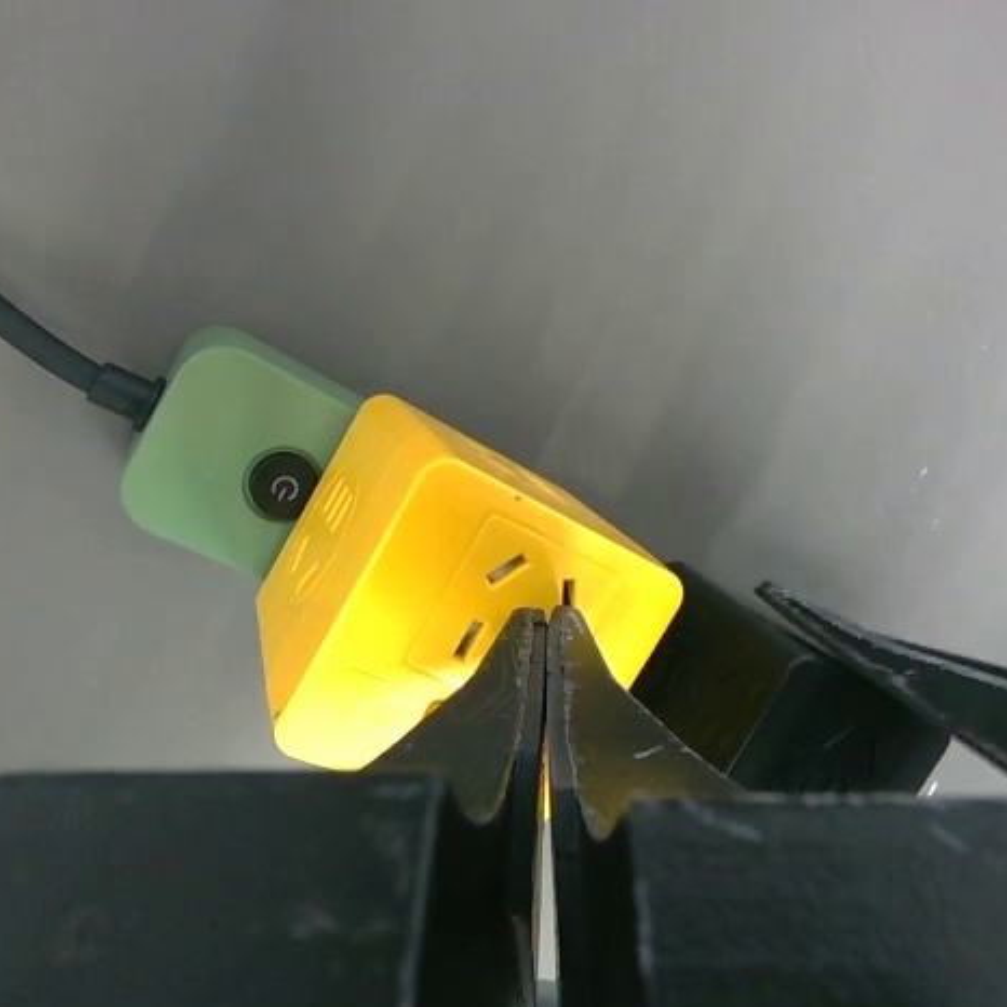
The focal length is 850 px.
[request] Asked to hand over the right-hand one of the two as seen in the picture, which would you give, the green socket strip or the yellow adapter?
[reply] The yellow adapter.
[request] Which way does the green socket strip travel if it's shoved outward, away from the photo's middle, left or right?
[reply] Left.
